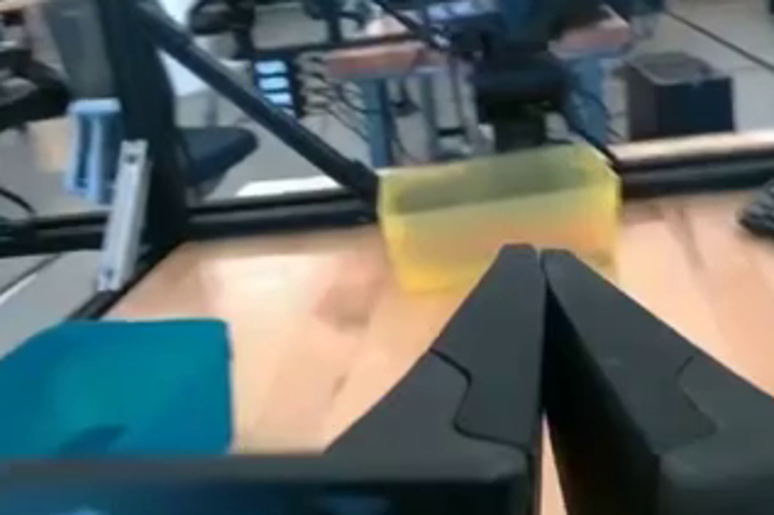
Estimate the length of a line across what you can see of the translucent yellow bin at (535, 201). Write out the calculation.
True size ≈ 18.4 cm
Edges: (384, 236), (619, 201)
Apparent size = √((619 − 384)² + (236 − 201)²) = 238 px
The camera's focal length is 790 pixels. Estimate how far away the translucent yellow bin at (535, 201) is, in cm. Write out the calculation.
Distance from the camera = focal length × true size / apparent size = 790 × 18.4 / 238 = 61.1 cm
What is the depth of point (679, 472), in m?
0.061
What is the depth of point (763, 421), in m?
0.061
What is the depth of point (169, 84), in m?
0.782
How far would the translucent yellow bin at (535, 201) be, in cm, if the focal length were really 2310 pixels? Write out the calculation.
Distance from the camera = focal length × true size / apparent size = 2310 × 18.4 / 238 = 178.6 cm
